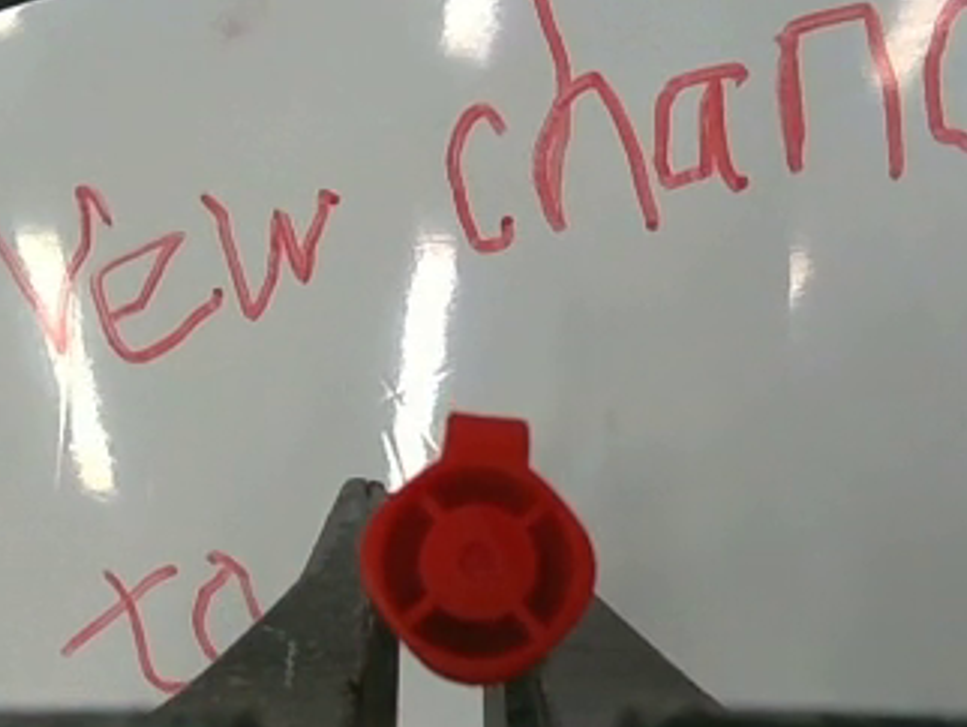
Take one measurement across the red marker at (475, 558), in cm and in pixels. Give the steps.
Actual size: about 1.5 cm
Edge pixels: (400, 634), (549, 485)
Size in the image = sqrt((549 - 400)^2 + (634 - 485)^2) = 211 px
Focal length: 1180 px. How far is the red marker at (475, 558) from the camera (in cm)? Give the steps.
Distance from the camera = focal length * actual size / size in the image = 1180 * 1.5 / 211 = 8.4 cm
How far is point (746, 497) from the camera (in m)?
0.212
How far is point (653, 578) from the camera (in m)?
0.217
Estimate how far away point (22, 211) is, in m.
0.230
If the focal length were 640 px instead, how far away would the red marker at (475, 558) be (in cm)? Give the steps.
Distance from the camera = focal length * actual size / size in the image = 640 * 1.5 / 211 = 4.5 cm
